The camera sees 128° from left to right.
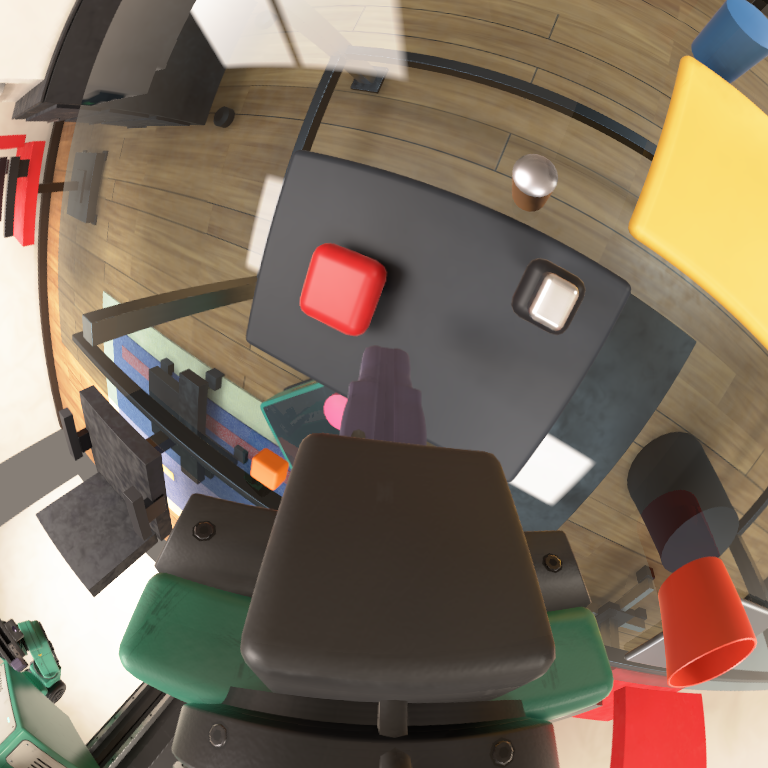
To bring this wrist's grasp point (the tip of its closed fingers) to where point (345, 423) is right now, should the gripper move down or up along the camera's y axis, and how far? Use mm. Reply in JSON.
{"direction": "down", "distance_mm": 23}

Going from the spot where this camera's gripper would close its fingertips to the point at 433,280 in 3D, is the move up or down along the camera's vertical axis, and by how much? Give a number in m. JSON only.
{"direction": "up", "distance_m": 0.052}

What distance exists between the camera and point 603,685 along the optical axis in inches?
1.26

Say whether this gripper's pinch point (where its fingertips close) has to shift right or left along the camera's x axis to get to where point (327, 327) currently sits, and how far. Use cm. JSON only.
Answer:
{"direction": "left", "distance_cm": 4.0}

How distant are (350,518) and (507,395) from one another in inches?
7.41

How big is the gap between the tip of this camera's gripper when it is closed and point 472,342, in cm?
6.5

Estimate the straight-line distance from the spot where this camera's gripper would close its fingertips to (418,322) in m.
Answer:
0.055

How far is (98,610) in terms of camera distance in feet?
7.438

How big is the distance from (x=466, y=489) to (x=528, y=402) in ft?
0.585

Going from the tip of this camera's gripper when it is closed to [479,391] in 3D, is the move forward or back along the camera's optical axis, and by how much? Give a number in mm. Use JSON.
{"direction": "forward", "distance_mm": 44}

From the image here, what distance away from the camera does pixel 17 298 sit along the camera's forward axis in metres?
1.839

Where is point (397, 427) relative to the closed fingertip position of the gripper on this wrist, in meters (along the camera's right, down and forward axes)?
(0.004, 0.024, -0.061)

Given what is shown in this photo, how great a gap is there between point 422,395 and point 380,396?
0.351 ft

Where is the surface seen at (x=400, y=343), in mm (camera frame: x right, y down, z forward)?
(11, -26, 220)

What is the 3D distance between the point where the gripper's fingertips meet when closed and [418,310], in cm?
5.7

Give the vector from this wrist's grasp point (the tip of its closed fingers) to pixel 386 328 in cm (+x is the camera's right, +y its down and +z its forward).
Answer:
(0.1, -2.5, 5.1)

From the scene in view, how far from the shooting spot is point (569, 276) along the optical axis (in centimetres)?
11.2

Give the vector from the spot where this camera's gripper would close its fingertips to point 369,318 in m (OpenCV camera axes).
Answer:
(-0.009, -0.029, 0.036)

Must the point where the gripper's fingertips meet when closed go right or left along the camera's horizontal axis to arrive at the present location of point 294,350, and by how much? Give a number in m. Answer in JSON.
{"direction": "left", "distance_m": 0.068}

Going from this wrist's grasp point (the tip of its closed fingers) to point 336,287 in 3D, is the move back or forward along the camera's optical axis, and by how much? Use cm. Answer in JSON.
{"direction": "forward", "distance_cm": 2.7}
